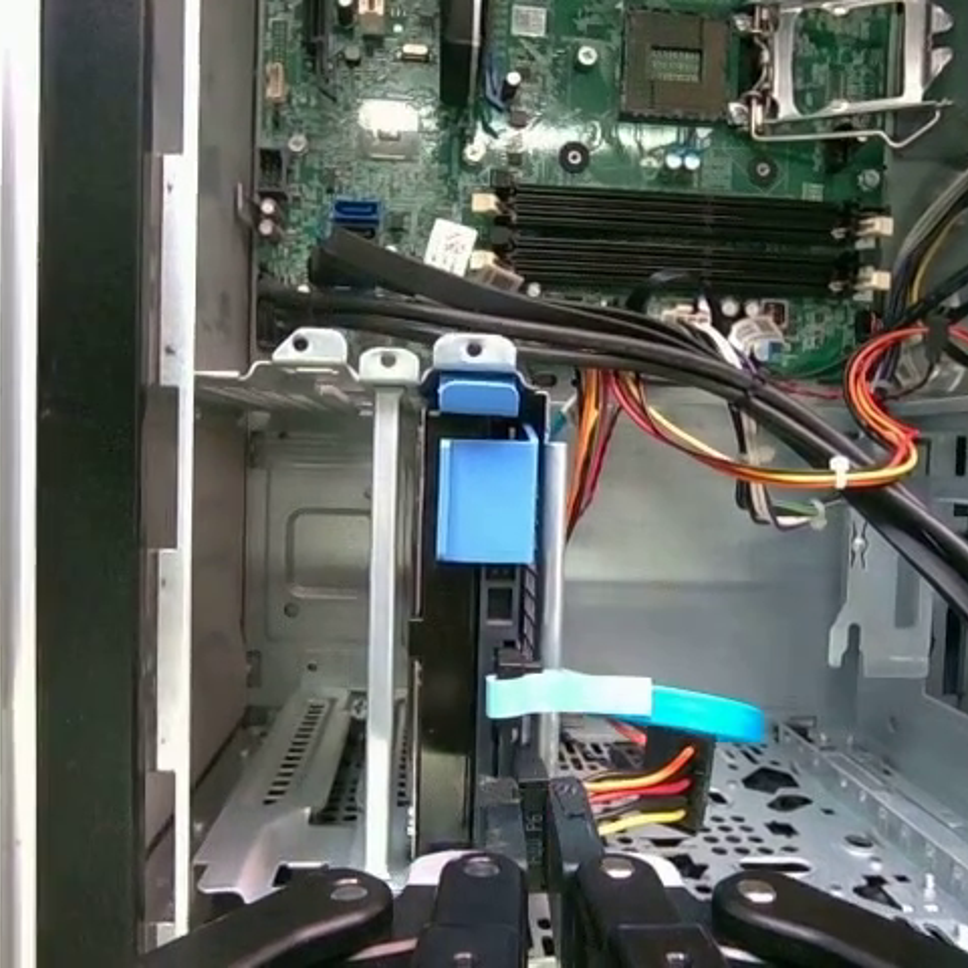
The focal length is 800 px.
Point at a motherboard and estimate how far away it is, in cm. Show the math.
Location: (547, 146)
Edges: (258, 97), (882, 208)
Apparent size = sqrt((882 - 258)**2 + (208 - 97)**2) = 634 px
True size ~ 24.1 cm
Depth = focal length * true size / apparent size = 800 * 24.1 / 634 = 30.4 cm
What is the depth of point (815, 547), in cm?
33.9
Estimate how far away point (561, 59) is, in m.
0.305
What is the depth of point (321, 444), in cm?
31.8
